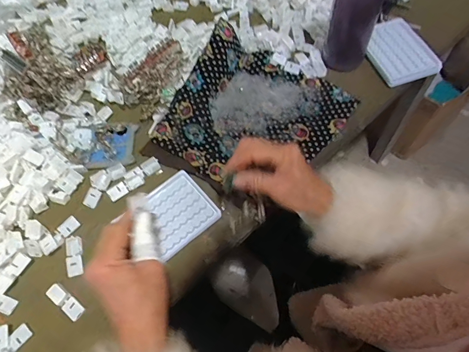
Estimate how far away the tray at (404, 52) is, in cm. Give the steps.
Edge pixels: (376, 24), (419, 79)
Actual size ≈ 12.1 cm
Size in pixels = √((419 - 376)² + (79 - 24)²) = 70 px
Focal length ≈ 340 px
Distance from the camera = focal length × actual size / size in pixels = 340 × 12.1 / 70 = 58.8 cm
